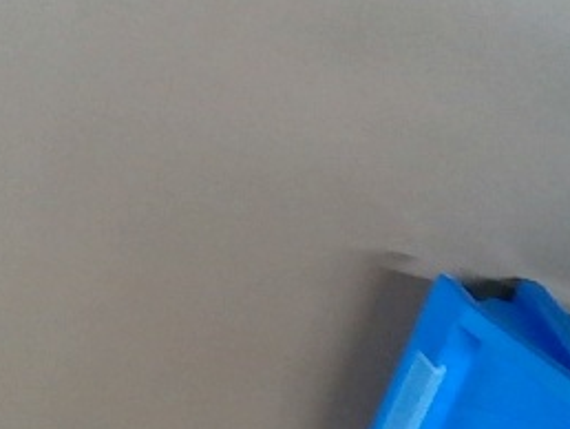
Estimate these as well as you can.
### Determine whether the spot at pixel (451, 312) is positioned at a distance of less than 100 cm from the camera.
yes

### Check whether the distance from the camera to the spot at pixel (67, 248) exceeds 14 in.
yes

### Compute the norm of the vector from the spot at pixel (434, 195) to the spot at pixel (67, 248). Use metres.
0.244 m

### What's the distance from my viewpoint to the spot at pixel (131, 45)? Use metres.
0.520 m

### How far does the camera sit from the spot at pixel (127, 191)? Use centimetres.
55.2 cm

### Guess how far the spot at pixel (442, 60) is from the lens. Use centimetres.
53.4 cm

